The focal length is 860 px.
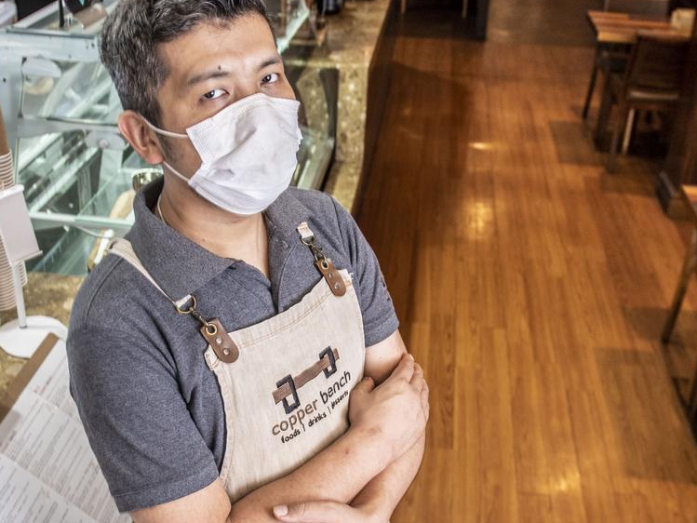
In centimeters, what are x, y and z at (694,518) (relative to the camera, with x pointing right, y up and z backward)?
(113, -84, -287)

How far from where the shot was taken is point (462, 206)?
4.90 meters

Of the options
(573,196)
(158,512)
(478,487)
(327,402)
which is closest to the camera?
(158,512)

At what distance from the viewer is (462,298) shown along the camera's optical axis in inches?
158

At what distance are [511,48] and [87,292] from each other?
7.07 metres

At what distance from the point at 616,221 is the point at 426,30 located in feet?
12.9

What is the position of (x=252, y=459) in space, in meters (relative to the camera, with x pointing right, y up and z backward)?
(-0.13, -0.28, -1.22)

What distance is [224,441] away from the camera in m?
1.19

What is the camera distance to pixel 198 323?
45.3 inches

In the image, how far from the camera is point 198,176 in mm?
1157

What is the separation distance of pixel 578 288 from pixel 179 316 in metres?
3.29

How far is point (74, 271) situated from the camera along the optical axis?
2184mm

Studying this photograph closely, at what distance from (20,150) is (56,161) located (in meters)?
0.11

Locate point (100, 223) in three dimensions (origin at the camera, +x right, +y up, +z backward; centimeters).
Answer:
(-62, 9, -214)

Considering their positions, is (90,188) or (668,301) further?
(668,301)

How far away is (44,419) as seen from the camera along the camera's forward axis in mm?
1565

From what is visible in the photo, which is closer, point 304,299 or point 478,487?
point 304,299

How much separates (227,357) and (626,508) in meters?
2.16

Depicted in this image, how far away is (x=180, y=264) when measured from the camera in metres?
1.16

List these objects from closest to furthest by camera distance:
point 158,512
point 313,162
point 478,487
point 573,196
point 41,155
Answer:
point 158,512, point 41,155, point 478,487, point 313,162, point 573,196

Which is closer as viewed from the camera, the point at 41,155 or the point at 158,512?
the point at 158,512

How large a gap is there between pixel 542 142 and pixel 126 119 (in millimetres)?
4920

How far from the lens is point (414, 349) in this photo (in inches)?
143
